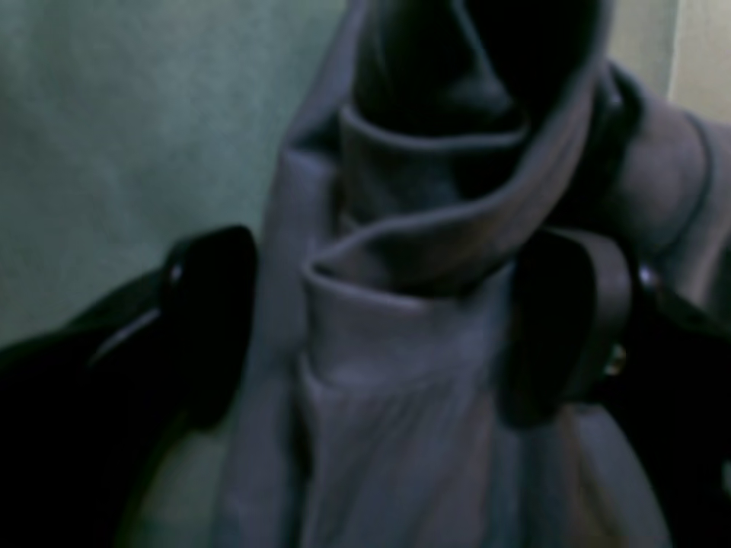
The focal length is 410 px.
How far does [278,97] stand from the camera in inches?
4.41

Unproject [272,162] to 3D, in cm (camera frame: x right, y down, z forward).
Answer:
(-2.3, -2.8, 10.6)

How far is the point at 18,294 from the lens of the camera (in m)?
0.099

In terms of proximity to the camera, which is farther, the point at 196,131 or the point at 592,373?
the point at 196,131

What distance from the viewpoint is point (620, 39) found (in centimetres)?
16.6

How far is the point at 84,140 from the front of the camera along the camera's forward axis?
0.333 feet

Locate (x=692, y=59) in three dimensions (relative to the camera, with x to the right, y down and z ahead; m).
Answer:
(0.152, -0.100, 0.181)

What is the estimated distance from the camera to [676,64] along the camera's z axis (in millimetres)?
178

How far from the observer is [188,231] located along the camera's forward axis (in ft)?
0.359

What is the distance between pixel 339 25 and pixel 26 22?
7.1cm

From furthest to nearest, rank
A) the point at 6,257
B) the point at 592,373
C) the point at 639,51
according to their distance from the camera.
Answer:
the point at 639,51 > the point at 6,257 > the point at 592,373

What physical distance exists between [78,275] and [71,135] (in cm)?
3.2

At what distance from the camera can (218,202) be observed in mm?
112

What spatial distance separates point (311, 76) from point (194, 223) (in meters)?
0.048

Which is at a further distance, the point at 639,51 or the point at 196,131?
the point at 639,51

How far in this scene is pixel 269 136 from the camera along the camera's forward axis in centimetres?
10.9

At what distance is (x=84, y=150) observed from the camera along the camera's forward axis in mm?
102

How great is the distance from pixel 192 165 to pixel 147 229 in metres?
0.020

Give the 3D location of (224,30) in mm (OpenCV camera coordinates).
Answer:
(-36, -63, 110)

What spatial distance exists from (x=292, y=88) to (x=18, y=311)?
0.274 ft

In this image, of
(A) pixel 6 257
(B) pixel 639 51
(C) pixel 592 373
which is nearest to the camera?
(C) pixel 592 373

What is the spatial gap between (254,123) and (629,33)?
0.536 feet

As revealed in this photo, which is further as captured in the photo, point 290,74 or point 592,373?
point 290,74
